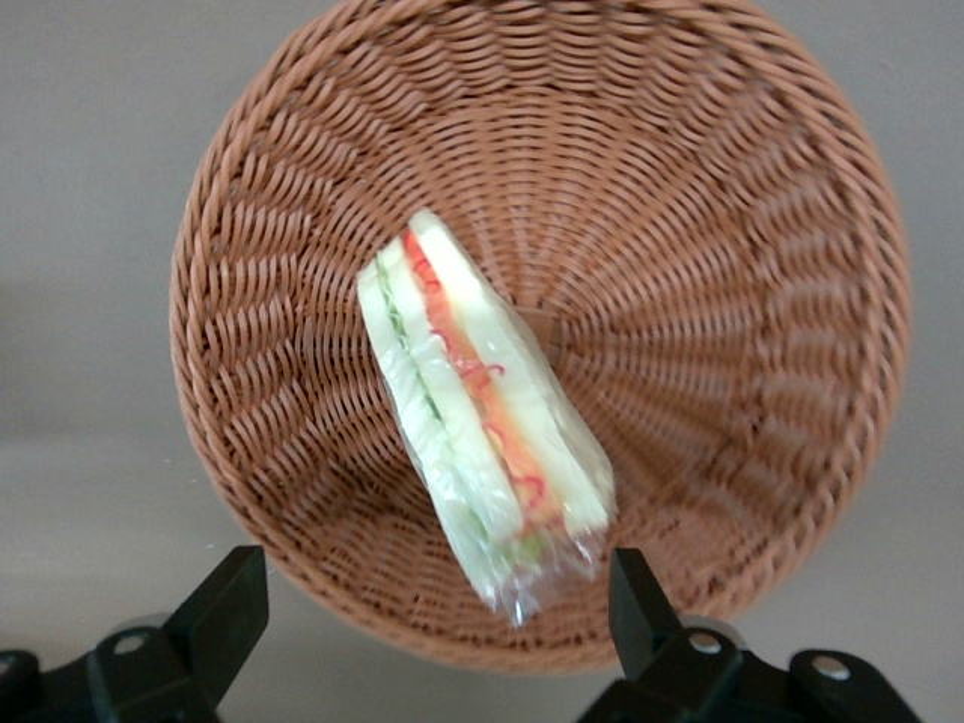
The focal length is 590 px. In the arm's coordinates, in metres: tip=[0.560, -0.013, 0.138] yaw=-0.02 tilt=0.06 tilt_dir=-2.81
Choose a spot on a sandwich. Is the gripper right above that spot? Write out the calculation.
Sandwich: at (482, 422)
Where the gripper would land: (456, 501)
Offset right in the image ≈ 0.009 m
Offset up in the image ≈ 0.027 m
Image right, in the arm's axes = (cos(yaw), sin(yaw)) = (cos(-0.02), sin(-0.02)) = (1.000, -0.020)
Image up, in the arm's axes = (-sin(yaw), cos(yaw)) = (0.020, 1.000)
Move = offset right × image right + offset up × image up = 0.009 × (1.000, -0.020) + 0.027 × (0.020, 1.000) = (0.010, 0.027) m
Goal = tip + move = (0.560, -0.013) + (0.010, 0.027) = (0.570, 0.014) m
Distance to move = √(0.010² + 0.027²) = 0.029 m
Lined up (within 0.02 m)? 0.029 ≥ 0.02, so no
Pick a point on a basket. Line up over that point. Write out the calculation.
Basket: at (723, 226)
Where the gripper would land: (456, 501)
Offset right in the image ≈ 0.113 m
Offset up in the image ≈ 0.095 m
Image right, in the arm's axes = (cos(yaw), sin(yaw)) = (cos(-0.02), sin(-0.02)) = (1.000, -0.020)
Image up, in the arm's axes = (-sin(yaw), cos(yaw)) = (0.020, 1.000)
Move = offset right × image right + offset up × image up = 0.113 × (1.000, -0.020) + 0.095 × (0.020, 1.000) = (0.115, 0.093) m
Goal = tip + move = (0.560, -0.013) + (0.115, 0.093) = (0.675, 0.080) m
Distance to move = √(0.115² + 0.093²) = 0.148 m
Lined up before the move (within 0.02 m)? 0.148 ≥ 0.02, so no
